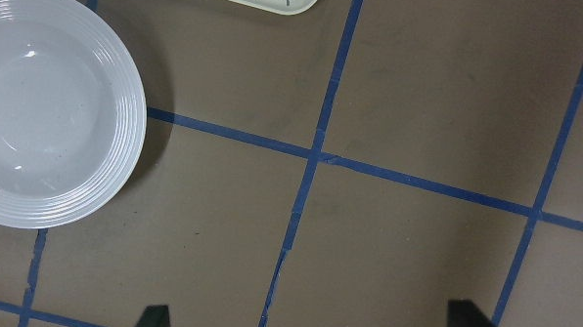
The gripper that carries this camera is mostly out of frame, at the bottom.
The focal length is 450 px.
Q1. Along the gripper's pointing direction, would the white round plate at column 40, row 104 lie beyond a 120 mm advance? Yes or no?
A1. yes

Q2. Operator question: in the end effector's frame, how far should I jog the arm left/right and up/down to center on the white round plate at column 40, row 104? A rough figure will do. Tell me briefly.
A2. It's 238 mm left and 75 mm up.

